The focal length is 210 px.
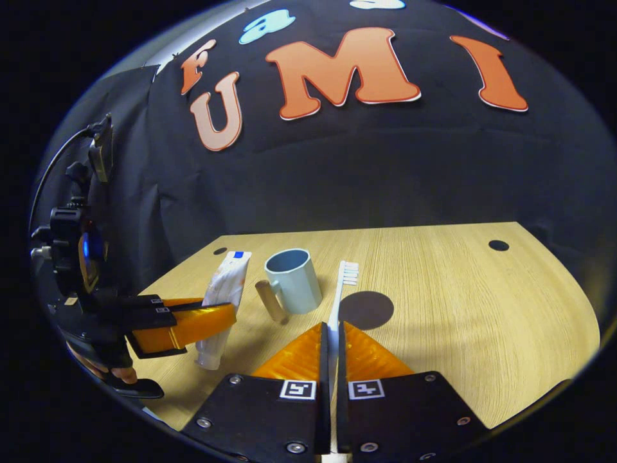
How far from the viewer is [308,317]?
0.990 ft

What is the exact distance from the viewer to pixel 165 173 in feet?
2.354

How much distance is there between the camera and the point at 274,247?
0.618 metres

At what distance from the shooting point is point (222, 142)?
1.974 ft

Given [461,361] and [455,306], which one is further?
[455,306]

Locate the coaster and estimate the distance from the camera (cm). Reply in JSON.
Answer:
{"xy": [366, 309], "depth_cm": 28.5}

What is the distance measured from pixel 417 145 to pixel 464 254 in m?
0.293

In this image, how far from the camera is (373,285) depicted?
339mm

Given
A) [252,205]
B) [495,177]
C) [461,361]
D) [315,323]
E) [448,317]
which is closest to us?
[461,361]

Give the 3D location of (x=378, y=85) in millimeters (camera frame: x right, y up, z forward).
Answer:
(140, 368, 325)

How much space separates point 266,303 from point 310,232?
41.8 centimetres

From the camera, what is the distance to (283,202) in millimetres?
641

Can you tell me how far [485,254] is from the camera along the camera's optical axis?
30.7cm

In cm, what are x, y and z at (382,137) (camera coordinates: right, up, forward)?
(16.3, 24.7, 40.8)

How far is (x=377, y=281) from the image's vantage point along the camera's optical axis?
1.143 ft

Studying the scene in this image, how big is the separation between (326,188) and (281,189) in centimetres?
14.6

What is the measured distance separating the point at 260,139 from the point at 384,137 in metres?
0.348

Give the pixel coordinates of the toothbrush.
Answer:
[338,292]

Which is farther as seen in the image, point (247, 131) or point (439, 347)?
point (247, 131)
